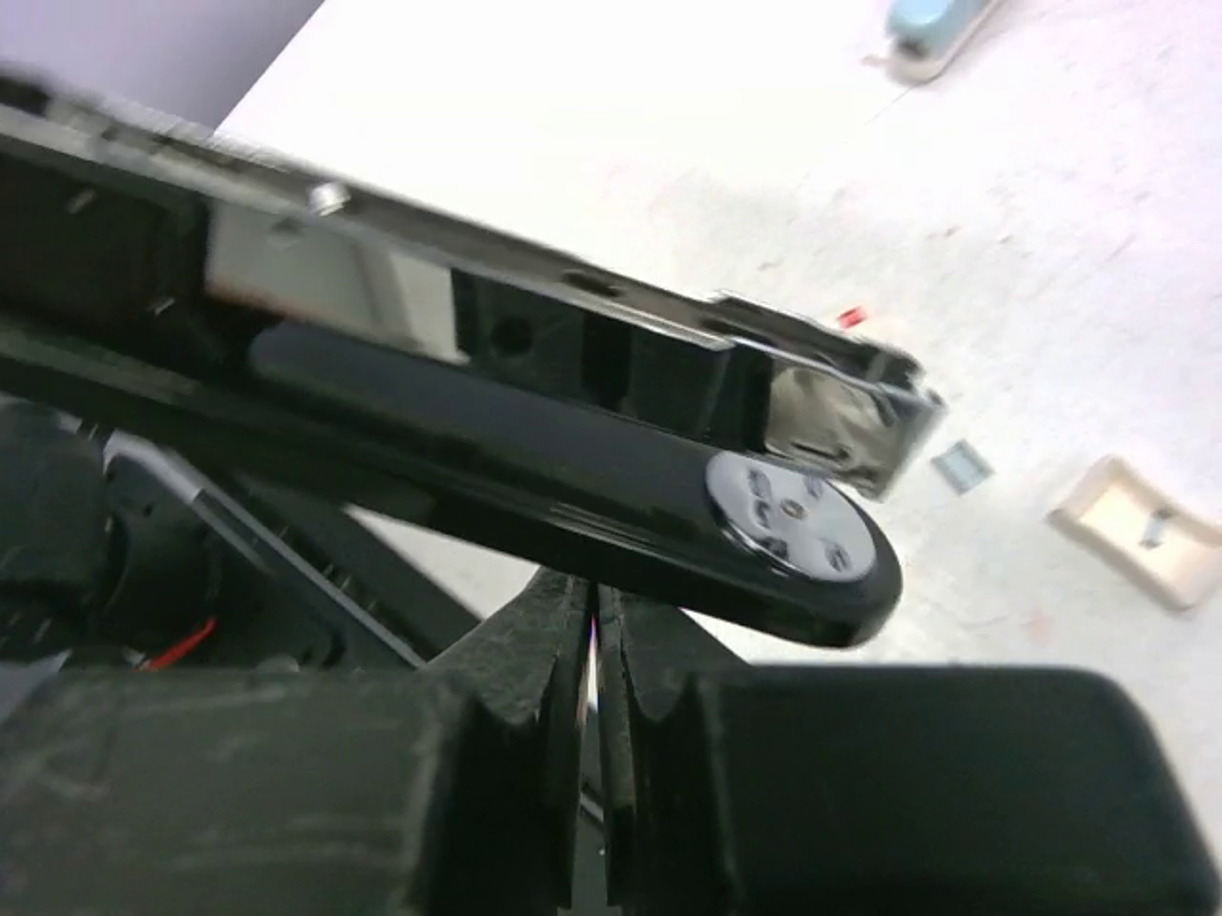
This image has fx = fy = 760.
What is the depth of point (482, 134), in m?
0.450
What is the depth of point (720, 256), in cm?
37.3
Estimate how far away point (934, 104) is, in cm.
36.9
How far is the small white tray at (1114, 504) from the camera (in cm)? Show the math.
True span ≈ 3.2 cm
Opposite edges: (1120, 569), (1170, 500)
Span in the image = √((1170 − 1120)² + (569 − 500)²) = 85 px
Depth = focal length × true span / span in the image = 760 × 3.2 / 85 = 28.6 cm
